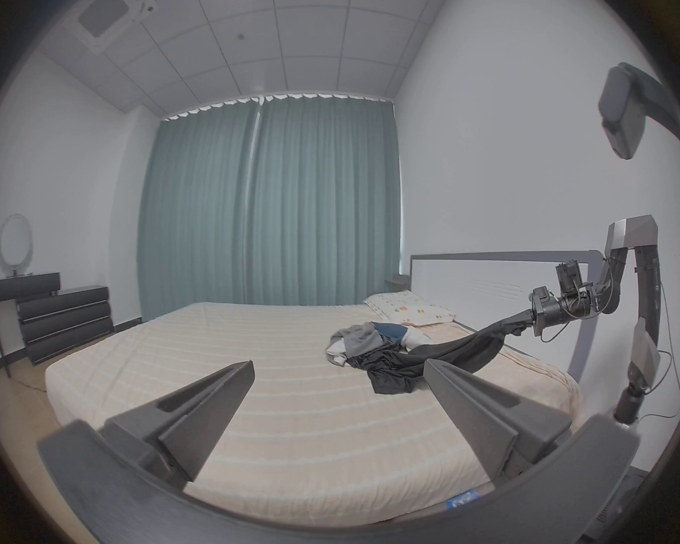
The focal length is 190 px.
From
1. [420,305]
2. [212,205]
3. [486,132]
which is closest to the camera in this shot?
[486,132]

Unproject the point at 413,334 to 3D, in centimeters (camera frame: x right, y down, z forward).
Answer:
(31.2, 26.4, 74.2)

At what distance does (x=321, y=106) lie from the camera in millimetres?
1815

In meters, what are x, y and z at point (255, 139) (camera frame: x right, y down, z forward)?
(-0.967, -1.525, 1.769)

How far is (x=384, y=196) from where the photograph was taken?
6.462ft

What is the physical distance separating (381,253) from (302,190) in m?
1.081

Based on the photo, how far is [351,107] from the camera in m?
1.848

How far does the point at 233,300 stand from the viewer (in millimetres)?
1858

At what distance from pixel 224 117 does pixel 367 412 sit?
3.067 meters

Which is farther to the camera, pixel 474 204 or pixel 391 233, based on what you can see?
pixel 391 233

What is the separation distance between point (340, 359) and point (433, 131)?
175.4 centimetres

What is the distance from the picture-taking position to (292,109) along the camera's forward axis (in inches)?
70.23

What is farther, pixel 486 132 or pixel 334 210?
pixel 334 210

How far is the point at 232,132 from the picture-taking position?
1729 millimetres

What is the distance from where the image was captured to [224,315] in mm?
1192

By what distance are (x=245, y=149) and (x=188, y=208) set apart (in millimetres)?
952

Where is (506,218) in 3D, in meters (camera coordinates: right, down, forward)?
(0.788, -0.256, 0.690)

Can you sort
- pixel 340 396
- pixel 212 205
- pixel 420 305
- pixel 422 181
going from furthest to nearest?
pixel 212 205
pixel 422 181
pixel 420 305
pixel 340 396

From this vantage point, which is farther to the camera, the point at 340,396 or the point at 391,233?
the point at 391,233

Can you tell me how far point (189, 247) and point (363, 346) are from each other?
2.197 m

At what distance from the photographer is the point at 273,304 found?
1.924 meters

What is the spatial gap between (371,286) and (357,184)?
1132 millimetres

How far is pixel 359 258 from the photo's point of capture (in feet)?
6.528
